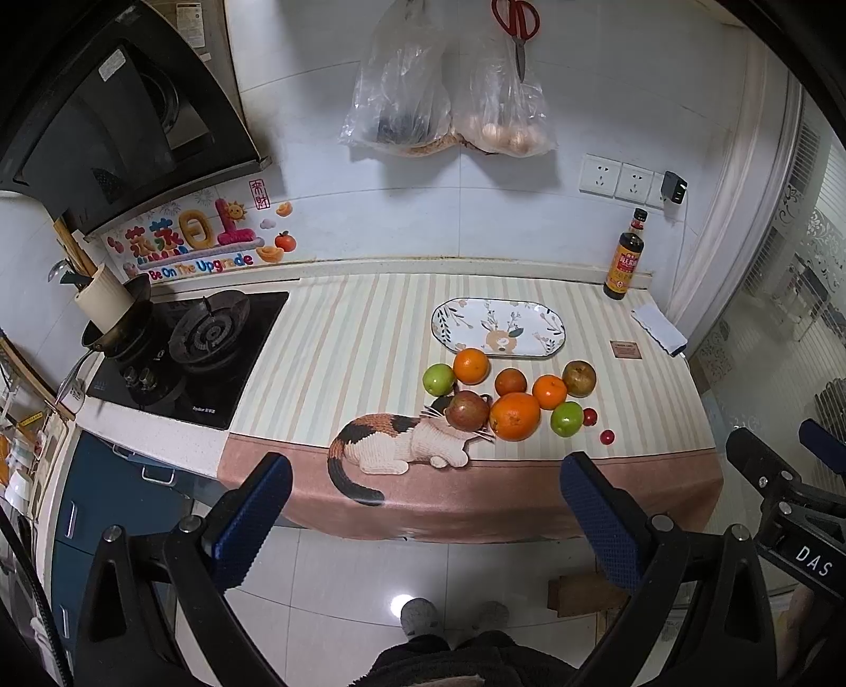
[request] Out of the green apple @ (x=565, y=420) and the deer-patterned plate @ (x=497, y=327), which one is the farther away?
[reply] The deer-patterned plate
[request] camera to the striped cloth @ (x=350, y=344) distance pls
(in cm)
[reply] 66.0 cm
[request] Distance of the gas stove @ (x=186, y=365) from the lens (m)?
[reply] 0.638 m
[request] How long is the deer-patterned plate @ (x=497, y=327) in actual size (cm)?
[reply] 27.7 cm
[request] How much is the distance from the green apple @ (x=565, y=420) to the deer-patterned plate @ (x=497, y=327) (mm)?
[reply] 253 mm
